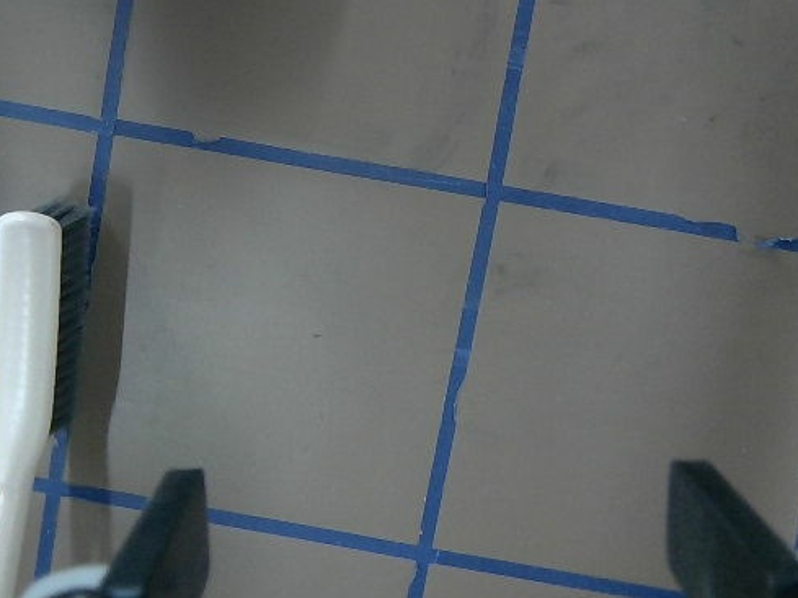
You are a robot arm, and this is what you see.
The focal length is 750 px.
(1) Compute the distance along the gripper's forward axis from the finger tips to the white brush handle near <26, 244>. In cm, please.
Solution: 26.4
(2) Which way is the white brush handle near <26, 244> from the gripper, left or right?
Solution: left
